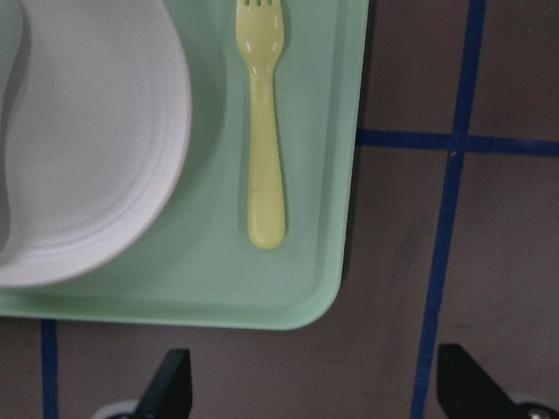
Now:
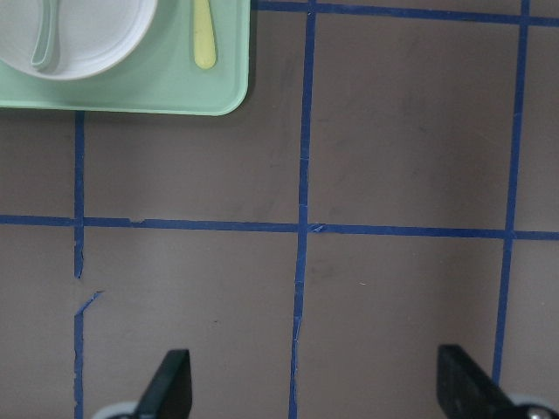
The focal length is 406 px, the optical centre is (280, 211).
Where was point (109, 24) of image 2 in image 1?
[97, 171]
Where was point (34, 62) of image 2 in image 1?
out of view
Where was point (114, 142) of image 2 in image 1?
[111, 360]
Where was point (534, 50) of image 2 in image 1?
out of view
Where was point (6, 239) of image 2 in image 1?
out of view
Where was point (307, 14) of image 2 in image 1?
[448, 154]
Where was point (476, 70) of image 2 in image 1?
out of view
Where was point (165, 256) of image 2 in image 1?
out of view
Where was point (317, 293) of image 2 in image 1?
out of view
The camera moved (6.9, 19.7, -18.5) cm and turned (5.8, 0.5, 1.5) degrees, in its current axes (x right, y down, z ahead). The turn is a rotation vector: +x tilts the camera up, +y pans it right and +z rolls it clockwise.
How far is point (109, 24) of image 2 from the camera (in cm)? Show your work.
Match in image 1: (97, 171)
Lens distortion: small
Without the rotation = (97, 171) rotated by (-5.8, -0.5, -1.5) degrees = (93, 217)
Disparity in y = 217 - 24 = 193 px
Pixels from centre = 217 - 211 = 6 px
Depth = (focal length * move down - pixels from centre * move ahead) / disparity = (406 * 19.7 - 6 * (-18.5)) / 193 = (7998.2 - (-111)) / 193 = 8109.2 / 193 = 42.0 cm
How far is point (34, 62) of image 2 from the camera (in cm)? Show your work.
Match in image 1: out of view, so can't triangulate
Depth by eye ≈ 41.3 cm
